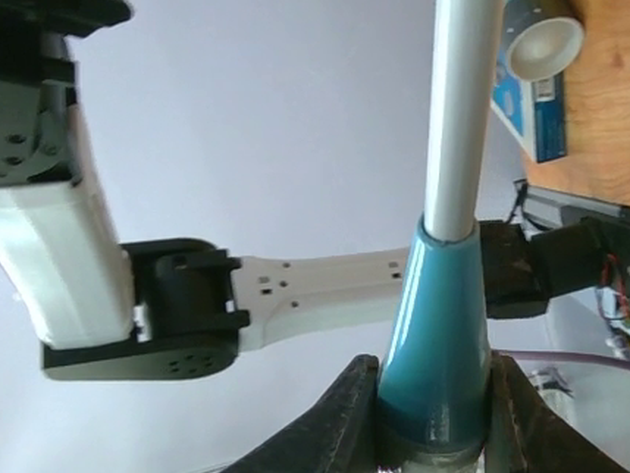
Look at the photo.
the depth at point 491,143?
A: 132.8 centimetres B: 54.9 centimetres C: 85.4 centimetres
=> C
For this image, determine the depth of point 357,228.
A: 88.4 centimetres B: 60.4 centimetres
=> A
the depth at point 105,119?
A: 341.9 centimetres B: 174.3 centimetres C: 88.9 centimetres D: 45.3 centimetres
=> C
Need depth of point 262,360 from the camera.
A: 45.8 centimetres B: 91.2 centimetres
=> B
